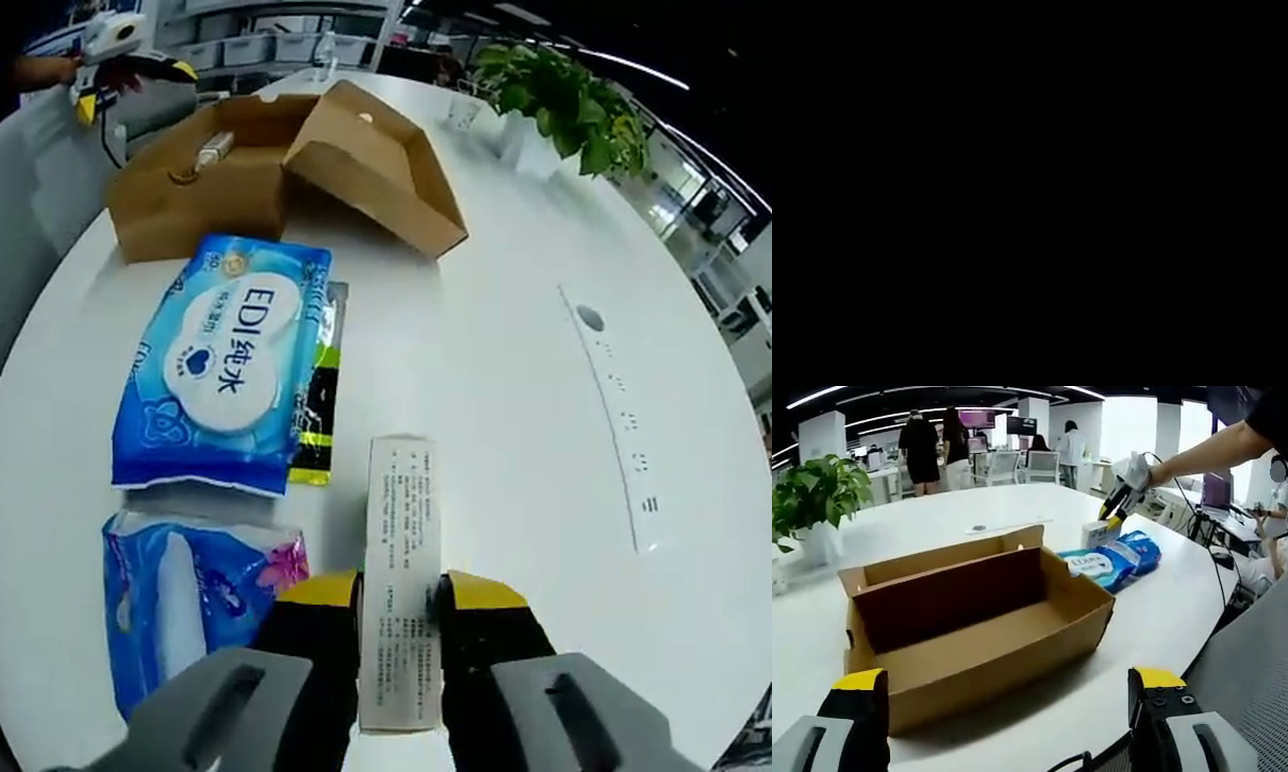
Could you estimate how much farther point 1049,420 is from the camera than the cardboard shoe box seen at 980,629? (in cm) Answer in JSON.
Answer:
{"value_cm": 571}
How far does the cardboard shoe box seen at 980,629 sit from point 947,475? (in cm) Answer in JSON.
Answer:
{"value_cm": 276}
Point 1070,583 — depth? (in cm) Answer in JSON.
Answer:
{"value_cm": 31}
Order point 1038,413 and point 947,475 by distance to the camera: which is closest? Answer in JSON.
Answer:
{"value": "point 947,475"}
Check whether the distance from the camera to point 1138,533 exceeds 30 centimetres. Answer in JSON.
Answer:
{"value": true}
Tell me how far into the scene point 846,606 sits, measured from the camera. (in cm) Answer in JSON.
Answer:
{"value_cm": 32}
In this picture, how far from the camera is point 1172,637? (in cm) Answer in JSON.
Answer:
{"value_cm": 31}
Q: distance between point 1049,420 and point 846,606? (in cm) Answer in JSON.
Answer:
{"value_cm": 781}
